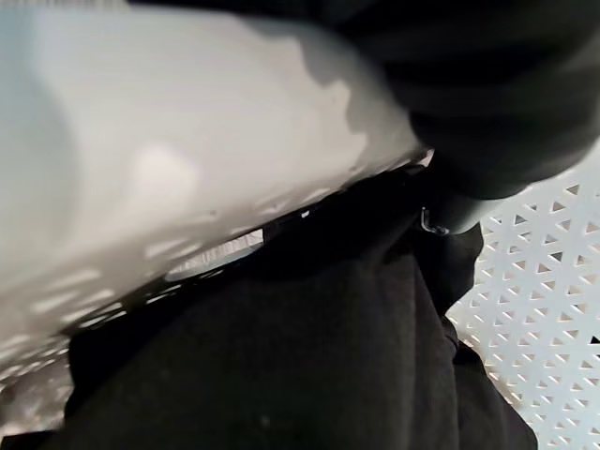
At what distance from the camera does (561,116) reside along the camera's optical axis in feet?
0.163

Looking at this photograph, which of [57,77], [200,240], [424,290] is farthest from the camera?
[424,290]

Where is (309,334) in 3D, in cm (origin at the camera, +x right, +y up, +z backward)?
(0.1, -2.1, -6.7)

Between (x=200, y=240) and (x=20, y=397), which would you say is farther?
(x=20, y=397)

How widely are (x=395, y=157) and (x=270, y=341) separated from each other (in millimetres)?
55

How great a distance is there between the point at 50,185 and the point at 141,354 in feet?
0.150

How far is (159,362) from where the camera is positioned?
0.066m

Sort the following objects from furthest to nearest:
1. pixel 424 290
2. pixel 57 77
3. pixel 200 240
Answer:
1. pixel 424 290
2. pixel 200 240
3. pixel 57 77

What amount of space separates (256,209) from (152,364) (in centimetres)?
4.2

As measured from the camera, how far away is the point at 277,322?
7.0cm

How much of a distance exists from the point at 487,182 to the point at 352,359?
5.2cm

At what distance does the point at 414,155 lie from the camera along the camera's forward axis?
8.0 centimetres

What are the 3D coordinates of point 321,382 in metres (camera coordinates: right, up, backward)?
(0.003, -0.029, -0.059)

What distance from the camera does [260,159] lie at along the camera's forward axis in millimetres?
53

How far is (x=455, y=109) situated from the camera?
0.052 metres

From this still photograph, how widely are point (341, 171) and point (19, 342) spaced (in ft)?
0.266

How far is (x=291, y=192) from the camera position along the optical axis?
0.206 ft

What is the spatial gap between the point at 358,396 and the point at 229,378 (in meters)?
0.027

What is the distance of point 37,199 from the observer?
38 mm

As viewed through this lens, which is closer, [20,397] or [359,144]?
[359,144]

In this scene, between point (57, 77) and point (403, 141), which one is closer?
point (57, 77)

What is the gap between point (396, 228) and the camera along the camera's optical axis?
8.8 cm

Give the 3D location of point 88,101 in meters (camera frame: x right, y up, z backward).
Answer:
(-0.028, 0.018, -0.037)
